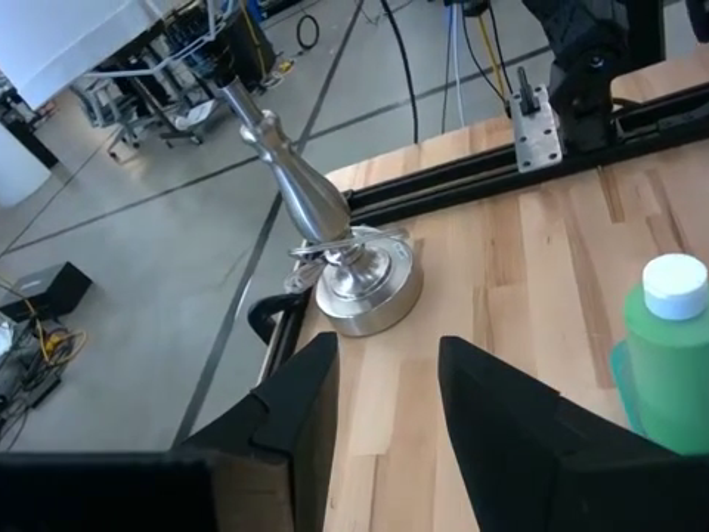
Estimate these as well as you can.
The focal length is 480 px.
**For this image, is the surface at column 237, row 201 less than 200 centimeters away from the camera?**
No.

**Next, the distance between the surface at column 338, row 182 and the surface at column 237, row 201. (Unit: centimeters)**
About 239.0 centimeters.

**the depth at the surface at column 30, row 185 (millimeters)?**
About 5408 millimeters.

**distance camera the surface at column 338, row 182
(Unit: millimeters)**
About 792 millimeters.

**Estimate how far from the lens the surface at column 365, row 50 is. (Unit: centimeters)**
About 384.7 centimeters.

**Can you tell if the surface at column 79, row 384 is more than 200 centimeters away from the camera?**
Yes.

